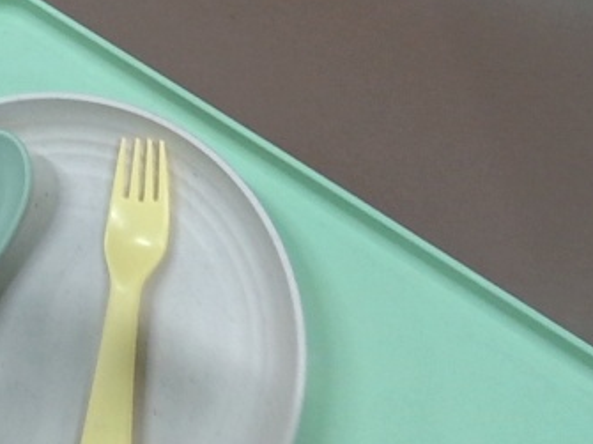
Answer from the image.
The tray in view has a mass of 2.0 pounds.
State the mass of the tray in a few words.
2.0 pounds
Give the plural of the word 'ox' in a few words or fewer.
oxen
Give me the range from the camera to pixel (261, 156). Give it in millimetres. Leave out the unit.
275
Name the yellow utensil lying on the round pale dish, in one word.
fork
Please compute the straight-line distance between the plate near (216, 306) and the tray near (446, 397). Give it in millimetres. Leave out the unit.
94
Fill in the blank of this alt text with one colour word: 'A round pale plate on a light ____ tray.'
green
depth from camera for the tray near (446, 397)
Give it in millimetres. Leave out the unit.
267
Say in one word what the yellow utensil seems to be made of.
plastic
